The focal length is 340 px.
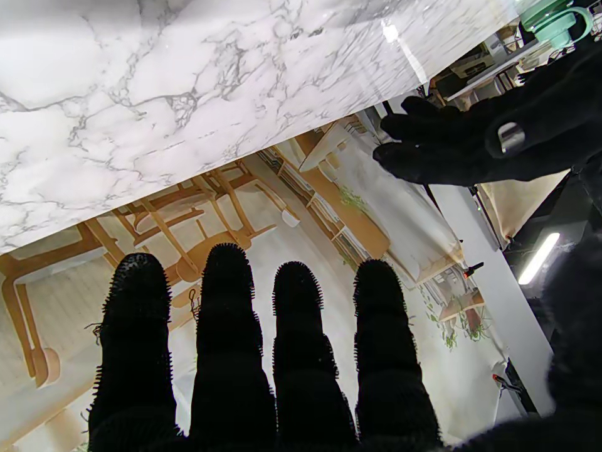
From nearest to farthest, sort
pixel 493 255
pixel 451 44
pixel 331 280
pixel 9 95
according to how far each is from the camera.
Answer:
pixel 9 95
pixel 451 44
pixel 331 280
pixel 493 255

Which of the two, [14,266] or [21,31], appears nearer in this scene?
[21,31]

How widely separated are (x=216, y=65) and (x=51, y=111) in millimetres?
105

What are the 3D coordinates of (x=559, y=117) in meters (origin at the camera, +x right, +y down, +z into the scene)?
(0.135, -0.057, 0.177)

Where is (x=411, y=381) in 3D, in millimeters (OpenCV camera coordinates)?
(32, 45, 99)

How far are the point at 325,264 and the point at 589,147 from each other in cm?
66.9

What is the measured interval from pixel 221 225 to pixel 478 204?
183.8 cm

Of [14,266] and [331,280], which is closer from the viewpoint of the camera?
[14,266]

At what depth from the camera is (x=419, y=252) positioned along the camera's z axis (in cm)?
119.5

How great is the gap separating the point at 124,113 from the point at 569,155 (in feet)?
0.923

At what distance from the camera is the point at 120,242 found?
0.574 m

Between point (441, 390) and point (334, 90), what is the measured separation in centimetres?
89.3

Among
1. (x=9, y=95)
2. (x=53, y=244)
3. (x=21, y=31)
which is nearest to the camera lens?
(x=21, y=31)

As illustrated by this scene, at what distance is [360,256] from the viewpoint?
947 mm

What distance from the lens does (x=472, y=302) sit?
52.11 inches

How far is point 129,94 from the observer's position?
21.3 cm

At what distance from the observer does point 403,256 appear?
1.102 metres

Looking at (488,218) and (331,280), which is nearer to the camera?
(331,280)

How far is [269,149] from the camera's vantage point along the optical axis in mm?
935

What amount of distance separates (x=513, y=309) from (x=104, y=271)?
181.6cm

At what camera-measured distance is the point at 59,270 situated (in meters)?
0.506

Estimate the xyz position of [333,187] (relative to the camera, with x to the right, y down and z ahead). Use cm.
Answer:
(10.2, -11.9, 106.3)

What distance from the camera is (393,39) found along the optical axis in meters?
0.398
